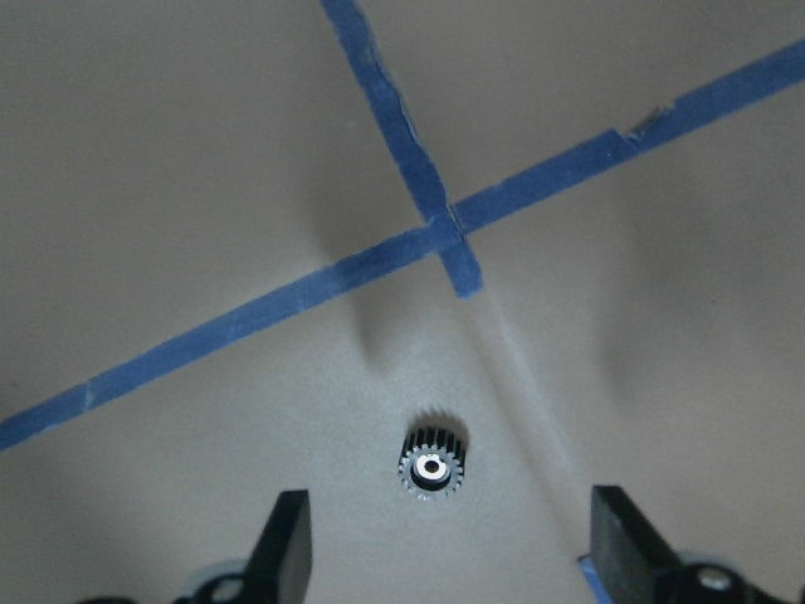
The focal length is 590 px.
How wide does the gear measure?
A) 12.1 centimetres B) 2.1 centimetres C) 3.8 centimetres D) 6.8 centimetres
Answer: B
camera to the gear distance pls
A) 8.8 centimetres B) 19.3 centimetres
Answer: B
